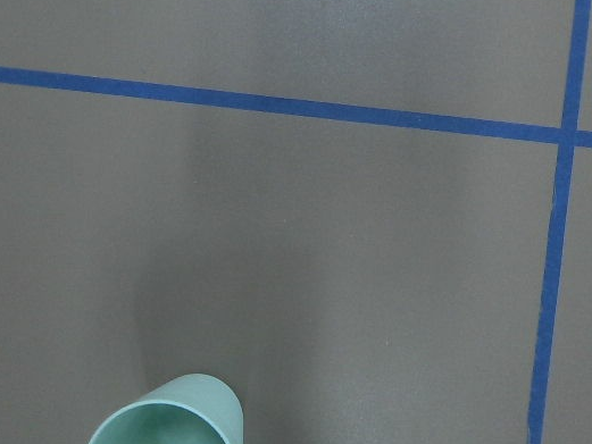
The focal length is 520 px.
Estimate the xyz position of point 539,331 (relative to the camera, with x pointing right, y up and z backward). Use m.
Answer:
(0.152, -0.068, -0.326)

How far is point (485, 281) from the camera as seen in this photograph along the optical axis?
327 mm

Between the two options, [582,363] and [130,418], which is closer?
[130,418]

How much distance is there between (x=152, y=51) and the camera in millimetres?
333

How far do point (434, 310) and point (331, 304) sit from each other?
6.5cm

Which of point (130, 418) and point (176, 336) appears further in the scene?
point (176, 336)

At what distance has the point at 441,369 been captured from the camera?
1.074ft

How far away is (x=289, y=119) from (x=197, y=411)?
0.589ft

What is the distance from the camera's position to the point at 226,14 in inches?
13.06

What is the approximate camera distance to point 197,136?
0.332 meters

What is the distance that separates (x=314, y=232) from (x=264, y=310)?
0.059m

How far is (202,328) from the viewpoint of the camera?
0.332m

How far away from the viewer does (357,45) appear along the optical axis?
329 millimetres

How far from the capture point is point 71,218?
1.098 feet

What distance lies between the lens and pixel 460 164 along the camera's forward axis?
12.87 inches

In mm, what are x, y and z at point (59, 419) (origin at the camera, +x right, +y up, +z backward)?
(-150, -125, -335)

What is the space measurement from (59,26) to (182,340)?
0.215 metres

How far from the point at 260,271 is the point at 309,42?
0.148 m

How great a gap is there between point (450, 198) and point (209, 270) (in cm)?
15.8

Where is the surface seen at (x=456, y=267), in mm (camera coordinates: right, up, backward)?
(100, -28, -327)
